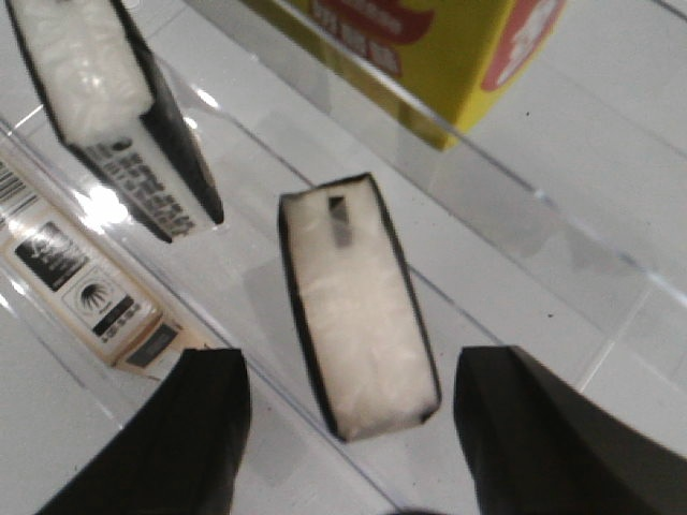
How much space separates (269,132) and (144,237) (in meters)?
0.088

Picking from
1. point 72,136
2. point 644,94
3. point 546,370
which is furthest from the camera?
point 644,94

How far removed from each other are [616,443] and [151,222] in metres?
0.144

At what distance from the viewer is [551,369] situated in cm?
25.5

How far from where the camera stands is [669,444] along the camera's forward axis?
0.245m

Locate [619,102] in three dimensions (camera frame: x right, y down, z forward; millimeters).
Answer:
(161, -82, 307)

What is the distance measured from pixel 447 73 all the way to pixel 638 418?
0.716ft

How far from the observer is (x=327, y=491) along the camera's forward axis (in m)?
0.234

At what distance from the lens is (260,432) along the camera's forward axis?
241 mm

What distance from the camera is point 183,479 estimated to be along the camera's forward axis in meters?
0.078

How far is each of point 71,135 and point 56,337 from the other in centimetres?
16.5

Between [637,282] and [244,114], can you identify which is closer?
[637,282]

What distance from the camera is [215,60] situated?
0.309 metres

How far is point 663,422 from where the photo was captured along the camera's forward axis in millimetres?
248

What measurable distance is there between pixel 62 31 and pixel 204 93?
0.173 meters

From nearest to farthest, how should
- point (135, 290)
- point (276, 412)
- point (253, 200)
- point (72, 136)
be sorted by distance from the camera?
point (72, 136)
point (135, 290)
point (276, 412)
point (253, 200)

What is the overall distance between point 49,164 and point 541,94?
27.1 centimetres

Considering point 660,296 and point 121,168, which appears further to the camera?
point 121,168

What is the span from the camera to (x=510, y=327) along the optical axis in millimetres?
261

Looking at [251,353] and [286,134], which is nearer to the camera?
[251,353]

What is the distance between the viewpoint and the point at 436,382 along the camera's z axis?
4.20 inches

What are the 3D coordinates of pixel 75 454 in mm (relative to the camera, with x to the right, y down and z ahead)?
(-117, 93, 237)

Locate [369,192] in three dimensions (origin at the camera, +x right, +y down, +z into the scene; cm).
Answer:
(0.7, -1.2, 11.8)
